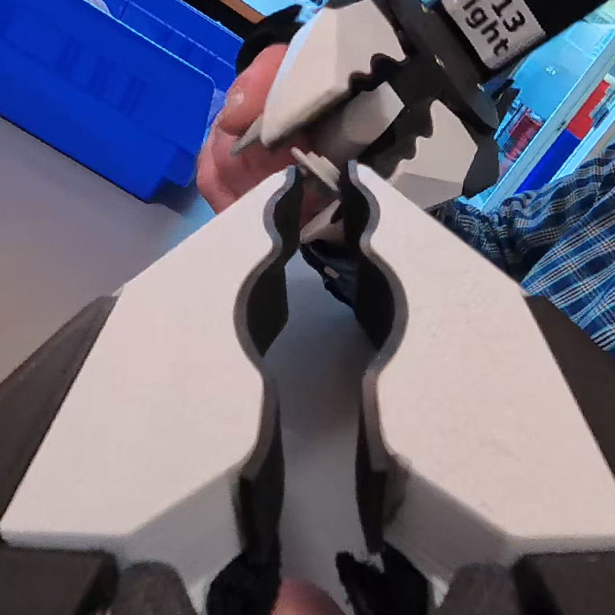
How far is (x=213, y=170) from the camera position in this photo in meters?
0.259

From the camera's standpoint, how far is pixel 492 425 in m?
0.076

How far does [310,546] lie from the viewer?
0.926 feet

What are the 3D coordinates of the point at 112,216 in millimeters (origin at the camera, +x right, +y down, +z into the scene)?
(-125, -61, 403)

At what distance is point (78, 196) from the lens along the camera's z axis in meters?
0.399

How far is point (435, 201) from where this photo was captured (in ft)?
0.607

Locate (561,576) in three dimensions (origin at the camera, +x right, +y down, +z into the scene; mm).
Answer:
(24, 25, 63)

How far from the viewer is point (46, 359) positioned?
0.086 m

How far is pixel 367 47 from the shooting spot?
0.622 ft

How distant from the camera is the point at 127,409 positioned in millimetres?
79

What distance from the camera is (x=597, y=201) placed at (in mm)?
425
